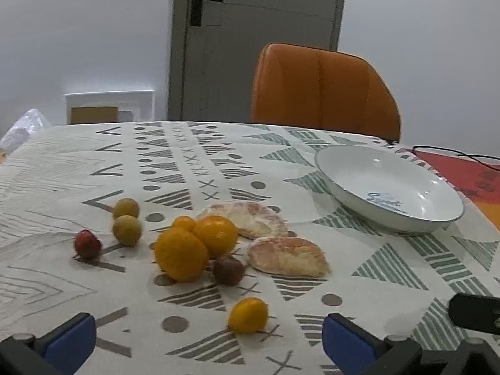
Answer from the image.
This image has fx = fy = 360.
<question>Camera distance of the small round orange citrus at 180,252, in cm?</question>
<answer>26.0 cm.</answer>
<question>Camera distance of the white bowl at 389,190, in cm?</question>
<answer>44.6 cm.</answer>
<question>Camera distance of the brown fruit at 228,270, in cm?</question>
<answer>26.9 cm.</answer>
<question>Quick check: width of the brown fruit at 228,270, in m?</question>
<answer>0.025 m.</answer>
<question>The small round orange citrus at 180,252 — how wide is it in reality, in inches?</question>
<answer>1.7 in.</answer>
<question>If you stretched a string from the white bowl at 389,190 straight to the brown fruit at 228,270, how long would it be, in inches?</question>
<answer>12.1 in.</answer>
